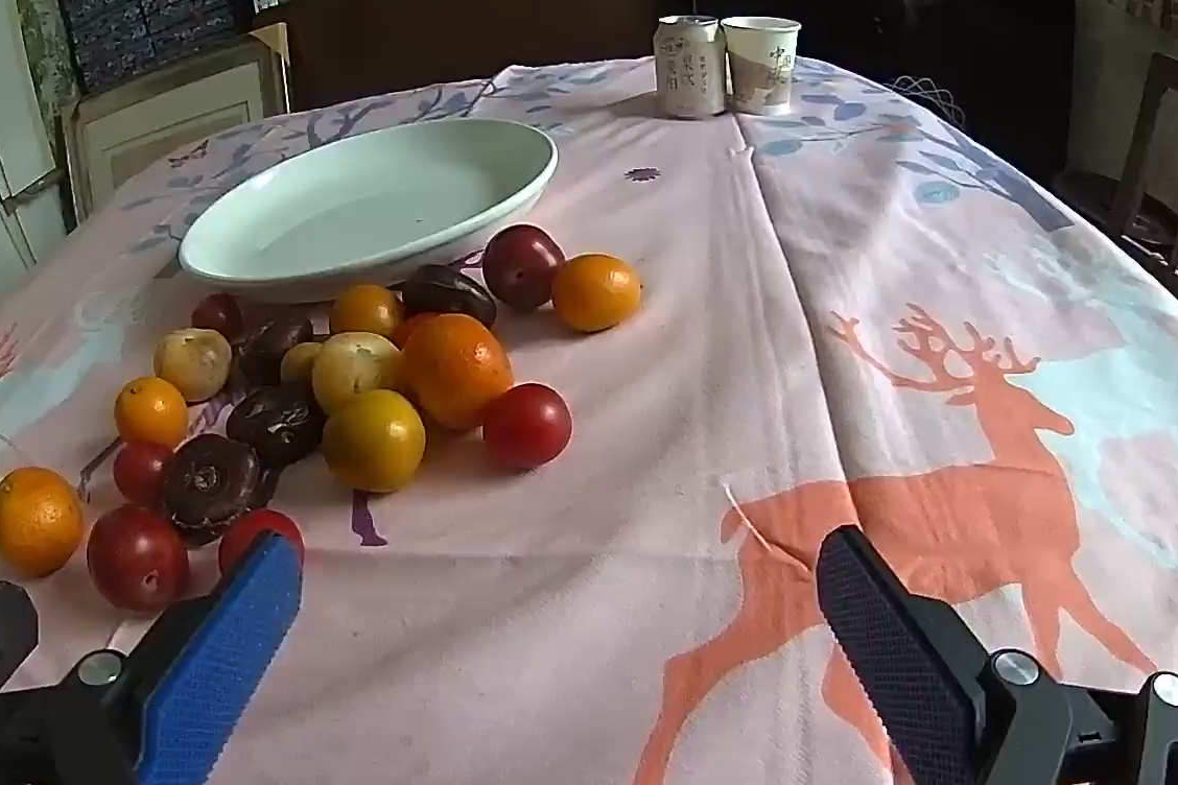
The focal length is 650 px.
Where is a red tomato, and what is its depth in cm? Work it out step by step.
Location: (531, 425)
Edges: (489, 453), (563, 401)
Apparent size = √((563 - 489)² + (453 - 401)²) = 90 px
Real size ≈ 3.2 cm
Depth = focal length × real size / apparent size = 650 × 3.2 / 90 = 23.1 cm
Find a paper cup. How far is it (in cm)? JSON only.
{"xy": [756, 43], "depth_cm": 49.3}
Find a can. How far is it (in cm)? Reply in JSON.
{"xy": [687, 39], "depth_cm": 50.1}
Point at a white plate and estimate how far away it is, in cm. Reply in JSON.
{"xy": [379, 204], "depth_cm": 43.7}
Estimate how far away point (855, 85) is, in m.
0.568
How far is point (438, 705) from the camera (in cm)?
15.4
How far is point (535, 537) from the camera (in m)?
0.203
